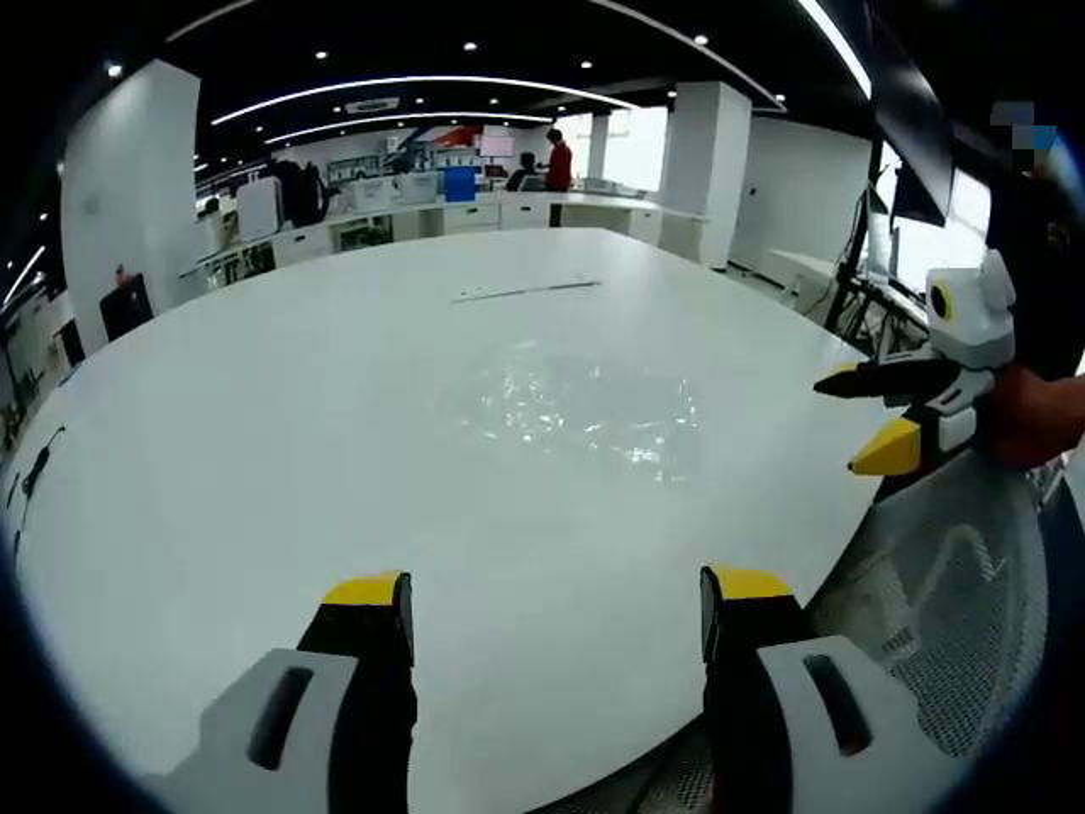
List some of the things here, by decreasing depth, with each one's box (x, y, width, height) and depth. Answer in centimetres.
- blue box: [444, 166, 32, 36]; 196.7 cm
- clear plastic bag: [449, 341, 249, 141]; 33.3 cm

